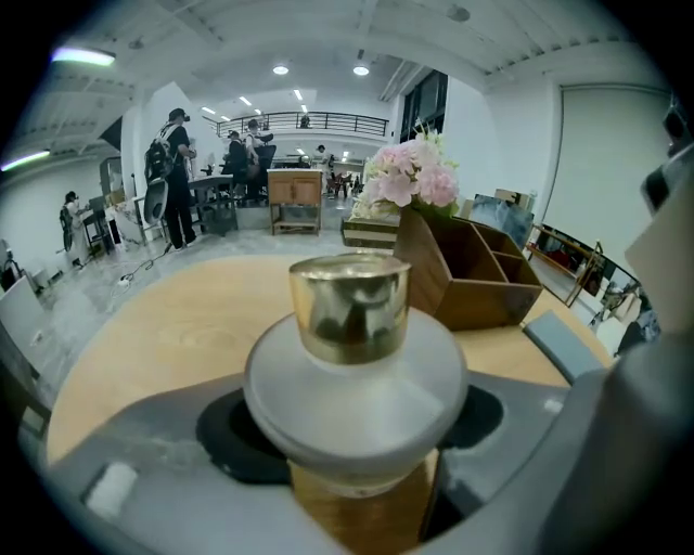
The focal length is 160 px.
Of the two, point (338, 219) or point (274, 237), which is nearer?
point (274, 237)

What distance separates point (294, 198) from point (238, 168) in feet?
4.882

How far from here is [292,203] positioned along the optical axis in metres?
1.587

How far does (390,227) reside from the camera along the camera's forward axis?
1891mm

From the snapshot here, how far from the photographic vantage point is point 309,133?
184.25 inches

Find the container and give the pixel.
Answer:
(356, 374)

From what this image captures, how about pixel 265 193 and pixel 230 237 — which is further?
pixel 265 193

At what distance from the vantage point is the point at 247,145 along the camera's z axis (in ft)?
6.125

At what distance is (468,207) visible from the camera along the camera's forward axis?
1944 millimetres

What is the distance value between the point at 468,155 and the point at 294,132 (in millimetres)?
5864

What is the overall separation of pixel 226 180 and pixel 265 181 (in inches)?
30.79

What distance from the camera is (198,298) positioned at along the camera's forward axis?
174mm

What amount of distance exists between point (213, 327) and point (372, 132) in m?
7.023

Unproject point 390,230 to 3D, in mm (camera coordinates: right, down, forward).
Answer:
(482, -613, 1894)

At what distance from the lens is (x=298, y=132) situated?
454.9cm

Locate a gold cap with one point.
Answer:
(349, 304)

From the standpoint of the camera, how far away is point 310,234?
1889 mm

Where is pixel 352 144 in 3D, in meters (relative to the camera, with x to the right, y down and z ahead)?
(0.073, -4.875, 4.849)
